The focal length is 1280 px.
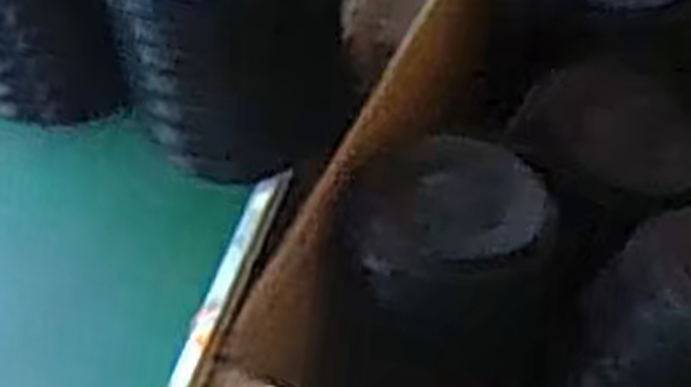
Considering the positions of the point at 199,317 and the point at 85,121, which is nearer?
the point at 199,317

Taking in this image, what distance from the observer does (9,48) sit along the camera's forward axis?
0.743 meters

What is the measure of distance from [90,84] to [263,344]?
0.612 ft

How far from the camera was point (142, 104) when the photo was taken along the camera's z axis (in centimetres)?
72.0

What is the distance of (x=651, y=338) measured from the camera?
0.707 meters

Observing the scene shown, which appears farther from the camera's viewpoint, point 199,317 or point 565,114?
point 565,114

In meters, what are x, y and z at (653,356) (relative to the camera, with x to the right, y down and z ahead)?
(0.166, 0.088, 0.704)

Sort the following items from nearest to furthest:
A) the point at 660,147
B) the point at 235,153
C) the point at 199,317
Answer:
1. the point at 199,317
2. the point at 235,153
3. the point at 660,147

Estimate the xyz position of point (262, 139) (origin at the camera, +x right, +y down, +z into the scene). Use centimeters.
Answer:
(-4.8, -3.1, 73.2)

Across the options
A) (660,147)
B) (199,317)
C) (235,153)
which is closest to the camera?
(199,317)

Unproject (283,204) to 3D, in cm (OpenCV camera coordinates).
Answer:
(-3.6, 0.6, 73.1)

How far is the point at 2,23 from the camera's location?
730 mm

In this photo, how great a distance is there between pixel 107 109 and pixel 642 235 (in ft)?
1.040

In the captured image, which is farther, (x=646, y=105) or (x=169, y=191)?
(x=646, y=105)

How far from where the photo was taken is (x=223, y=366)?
0.680 m

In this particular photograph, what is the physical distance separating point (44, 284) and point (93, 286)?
0.027 metres

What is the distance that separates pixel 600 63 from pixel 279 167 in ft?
0.774

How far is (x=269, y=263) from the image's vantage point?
28.18 inches

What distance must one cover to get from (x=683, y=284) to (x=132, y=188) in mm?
308

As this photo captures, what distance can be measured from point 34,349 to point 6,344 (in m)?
0.017

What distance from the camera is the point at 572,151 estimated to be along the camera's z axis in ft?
2.632

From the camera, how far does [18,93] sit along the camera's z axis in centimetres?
76.9

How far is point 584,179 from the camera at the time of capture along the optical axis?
2.579 feet
